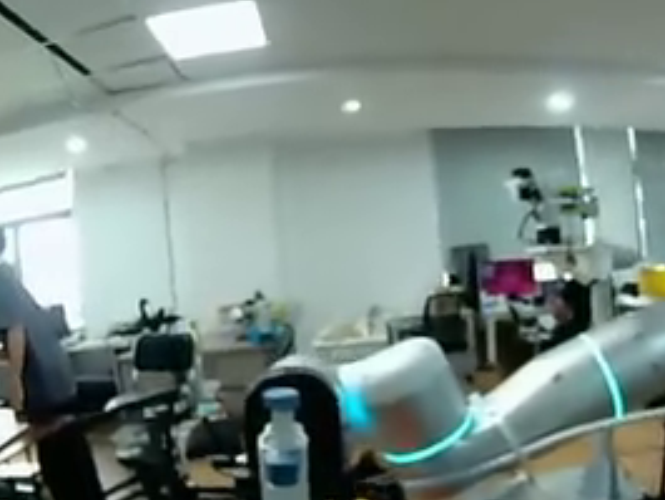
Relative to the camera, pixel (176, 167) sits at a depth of 498.7 centimeters.
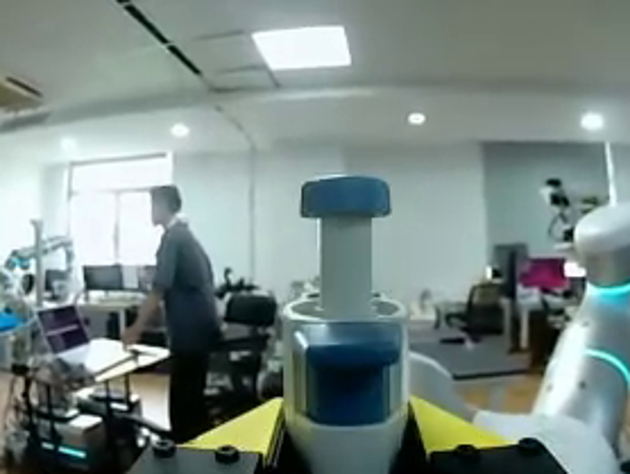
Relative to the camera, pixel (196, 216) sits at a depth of 546.7 centimeters.
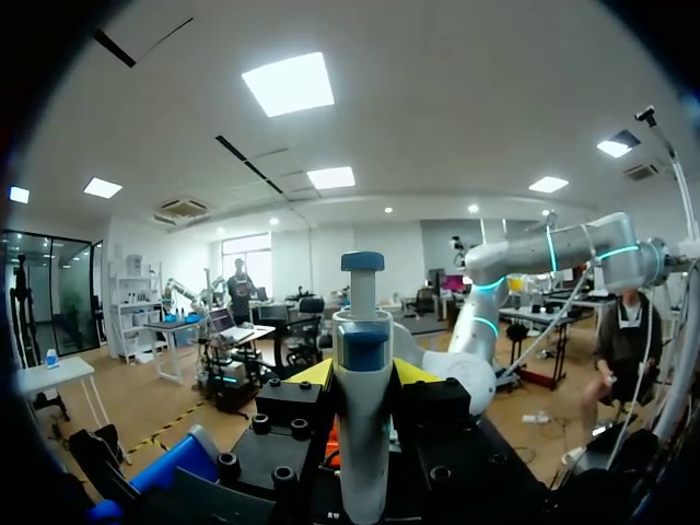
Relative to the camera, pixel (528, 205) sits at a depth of 386.4 centimeters.
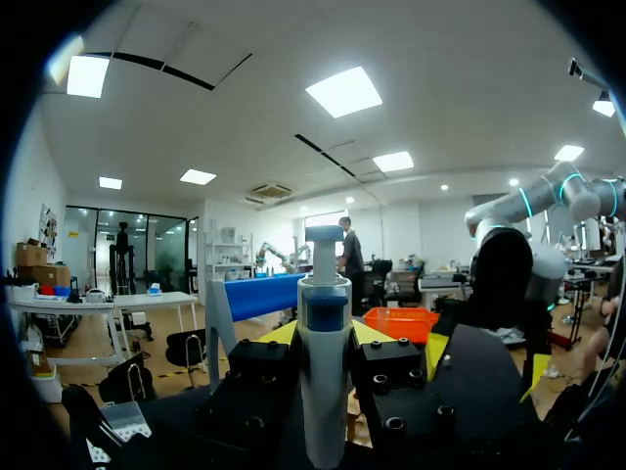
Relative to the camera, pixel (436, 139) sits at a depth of 235.9 centimeters.
